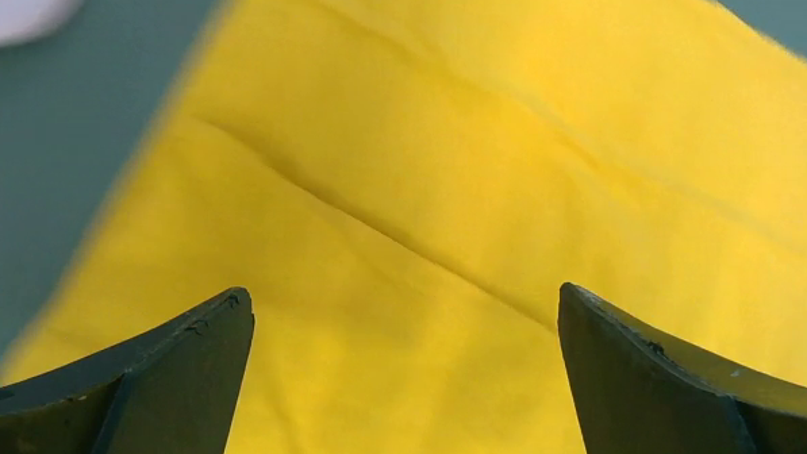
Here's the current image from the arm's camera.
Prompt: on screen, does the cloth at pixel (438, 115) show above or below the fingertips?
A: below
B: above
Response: B

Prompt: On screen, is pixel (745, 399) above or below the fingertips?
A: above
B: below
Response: B

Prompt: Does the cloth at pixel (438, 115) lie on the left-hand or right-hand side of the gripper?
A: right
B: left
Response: A

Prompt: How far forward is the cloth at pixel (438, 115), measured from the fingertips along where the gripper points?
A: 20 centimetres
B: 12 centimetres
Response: B

